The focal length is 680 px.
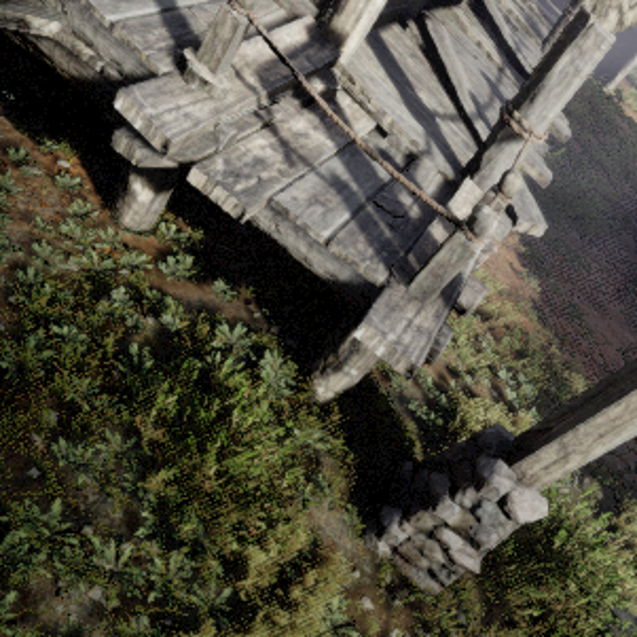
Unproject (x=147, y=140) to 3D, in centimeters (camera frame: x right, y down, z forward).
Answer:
(-119, -121, 467)

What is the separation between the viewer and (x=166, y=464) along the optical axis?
173 inches

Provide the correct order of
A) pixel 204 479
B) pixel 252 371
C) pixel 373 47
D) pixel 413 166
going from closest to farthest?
1. pixel 204 479
2. pixel 252 371
3. pixel 413 166
4. pixel 373 47

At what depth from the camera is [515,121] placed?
6543 millimetres

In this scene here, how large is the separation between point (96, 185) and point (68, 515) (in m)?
3.27

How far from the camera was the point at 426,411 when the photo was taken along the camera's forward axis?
21.7 feet

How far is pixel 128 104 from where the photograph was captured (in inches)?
176

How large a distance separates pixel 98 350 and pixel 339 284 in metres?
1.82

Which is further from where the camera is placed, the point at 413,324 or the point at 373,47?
the point at 373,47

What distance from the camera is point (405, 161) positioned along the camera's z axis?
22.3ft

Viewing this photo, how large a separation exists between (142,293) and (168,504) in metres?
1.81

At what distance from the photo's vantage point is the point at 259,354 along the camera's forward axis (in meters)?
5.68

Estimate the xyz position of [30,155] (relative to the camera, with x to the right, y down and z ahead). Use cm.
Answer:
(-249, -139, 578)

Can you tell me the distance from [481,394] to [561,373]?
5.59 ft

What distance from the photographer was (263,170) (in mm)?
5181

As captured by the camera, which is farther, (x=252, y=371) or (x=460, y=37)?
(x=460, y=37)

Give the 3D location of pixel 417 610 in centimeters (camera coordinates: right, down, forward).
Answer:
(72, 216, 490)

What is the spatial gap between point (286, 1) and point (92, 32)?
2381 mm

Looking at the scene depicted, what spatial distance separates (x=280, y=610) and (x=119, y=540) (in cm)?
109

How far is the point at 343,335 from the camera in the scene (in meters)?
5.39

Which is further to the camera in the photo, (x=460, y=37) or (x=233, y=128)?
(x=460, y=37)

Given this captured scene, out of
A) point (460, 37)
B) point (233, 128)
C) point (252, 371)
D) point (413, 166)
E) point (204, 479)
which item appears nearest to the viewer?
point (204, 479)

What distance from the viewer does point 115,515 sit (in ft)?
13.1
